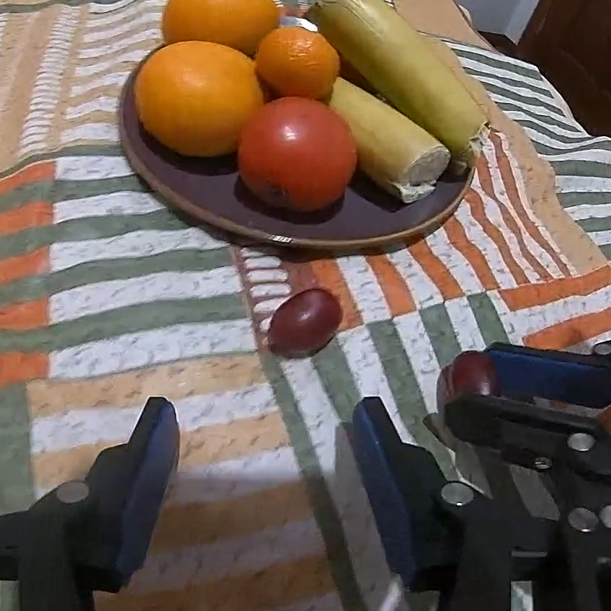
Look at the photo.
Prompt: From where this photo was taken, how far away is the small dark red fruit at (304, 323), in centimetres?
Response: The small dark red fruit at (304, 323) sits about 15 cm away.

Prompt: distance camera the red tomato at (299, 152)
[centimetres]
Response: About 16 cm.

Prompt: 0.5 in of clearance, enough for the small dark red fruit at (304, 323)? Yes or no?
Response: No

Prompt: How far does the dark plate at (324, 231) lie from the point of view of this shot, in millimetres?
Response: It's about 184 mm away.

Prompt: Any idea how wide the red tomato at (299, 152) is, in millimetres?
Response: About 48 mm, judging by the image.

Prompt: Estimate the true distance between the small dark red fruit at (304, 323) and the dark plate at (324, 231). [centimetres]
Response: About 5 cm, straight-line.

